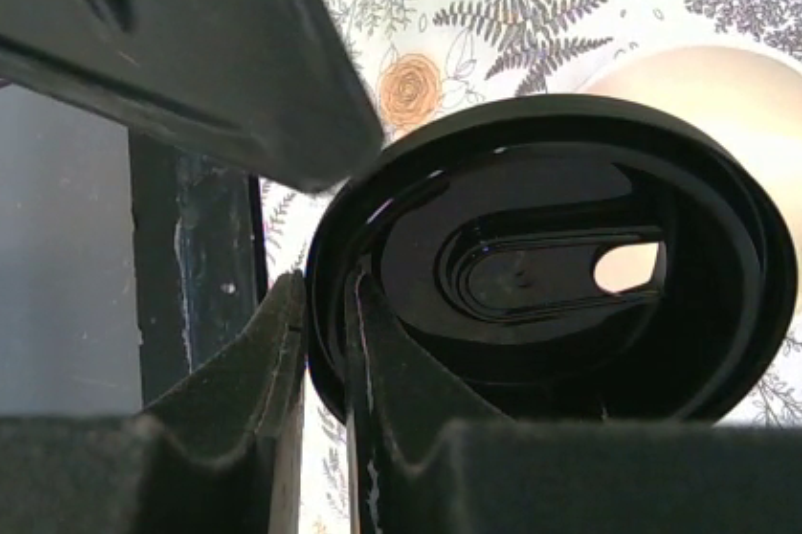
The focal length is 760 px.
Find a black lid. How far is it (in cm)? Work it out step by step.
Position in the image: (485, 219)
Endpoints: (309, 257), (795, 257)
Span in pixels = 795 - 309 = 486 px
True span ≈ 8.5 cm
Distance from the camera = focal length × true span / span in pixels = 760 × 8.5 / 486 = 13.3 cm
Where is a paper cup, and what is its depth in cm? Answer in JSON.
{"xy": [791, 142], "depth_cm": 26.8}
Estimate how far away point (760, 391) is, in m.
0.27
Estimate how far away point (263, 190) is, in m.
0.45
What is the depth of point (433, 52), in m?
0.38
